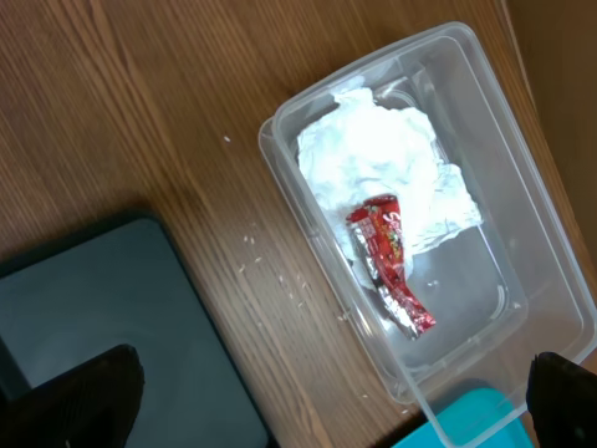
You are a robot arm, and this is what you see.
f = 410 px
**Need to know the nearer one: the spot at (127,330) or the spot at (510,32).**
the spot at (127,330)

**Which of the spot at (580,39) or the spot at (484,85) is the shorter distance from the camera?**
the spot at (484,85)

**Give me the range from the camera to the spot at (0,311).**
349 millimeters

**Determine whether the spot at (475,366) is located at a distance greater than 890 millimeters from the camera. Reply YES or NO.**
NO

